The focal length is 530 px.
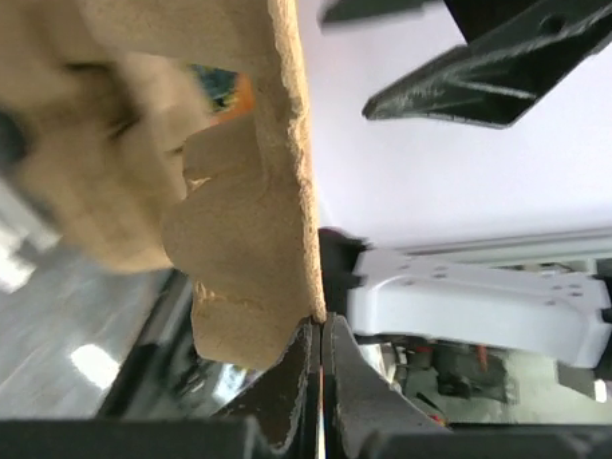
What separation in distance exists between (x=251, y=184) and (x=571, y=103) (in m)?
0.587

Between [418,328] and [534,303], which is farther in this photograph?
[418,328]

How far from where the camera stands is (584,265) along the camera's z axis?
0.744m

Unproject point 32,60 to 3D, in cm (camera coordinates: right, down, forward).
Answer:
(-12.5, -7.7, 24.9)

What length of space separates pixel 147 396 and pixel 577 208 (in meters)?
0.605

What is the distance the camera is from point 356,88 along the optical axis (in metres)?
0.665

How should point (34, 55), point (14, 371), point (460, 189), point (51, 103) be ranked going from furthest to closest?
point (460, 189) > point (14, 371) > point (51, 103) > point (34, 55)

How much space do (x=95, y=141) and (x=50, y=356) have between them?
0.475 ft

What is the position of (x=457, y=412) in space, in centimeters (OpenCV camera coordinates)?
(122.4, 148.3, 411.3)

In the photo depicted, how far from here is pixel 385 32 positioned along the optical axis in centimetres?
60.7

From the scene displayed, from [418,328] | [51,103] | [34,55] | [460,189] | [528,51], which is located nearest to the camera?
[528,51]

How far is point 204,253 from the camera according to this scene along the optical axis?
0.158m

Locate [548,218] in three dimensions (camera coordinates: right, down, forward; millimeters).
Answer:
(345, -15, 733)

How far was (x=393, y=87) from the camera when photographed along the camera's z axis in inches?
9.01

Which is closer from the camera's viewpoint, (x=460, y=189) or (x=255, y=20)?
(x=255, y=20)

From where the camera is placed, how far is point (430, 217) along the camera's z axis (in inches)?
30.69

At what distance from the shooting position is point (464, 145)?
2.242 ft

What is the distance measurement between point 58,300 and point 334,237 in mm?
221

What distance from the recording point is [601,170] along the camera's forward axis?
66.2 cm

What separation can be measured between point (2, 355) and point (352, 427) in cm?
29.3

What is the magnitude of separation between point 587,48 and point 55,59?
0.775ft

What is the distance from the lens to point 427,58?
0.615 m

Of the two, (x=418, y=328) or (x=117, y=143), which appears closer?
(x=117, y=143)
